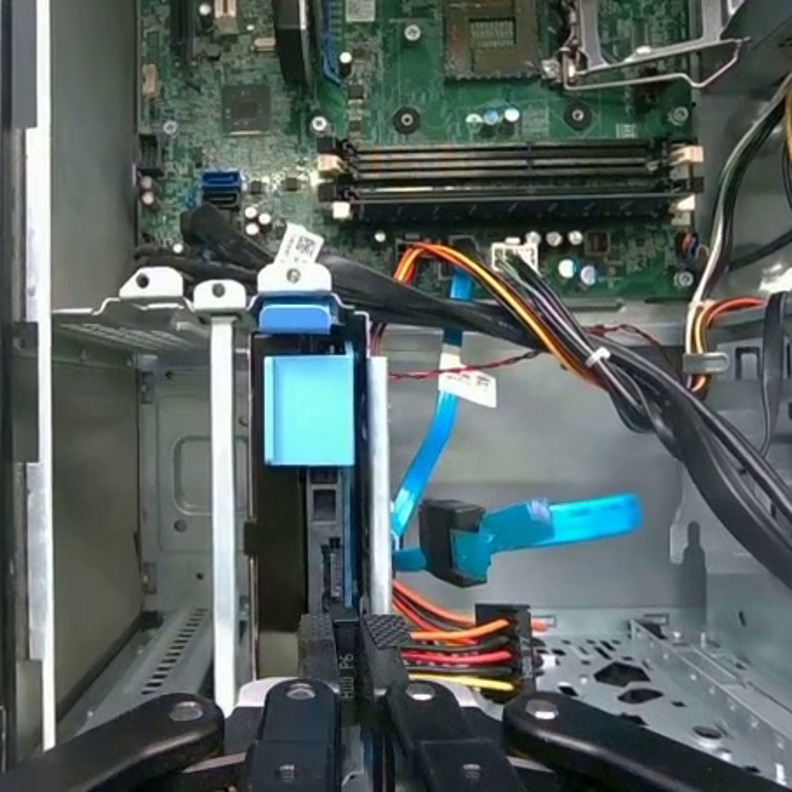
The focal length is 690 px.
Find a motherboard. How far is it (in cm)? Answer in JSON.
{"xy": [375, 103], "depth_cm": 30.4}
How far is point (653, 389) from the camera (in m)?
0.237
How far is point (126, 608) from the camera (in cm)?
28.0
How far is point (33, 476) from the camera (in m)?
0.155
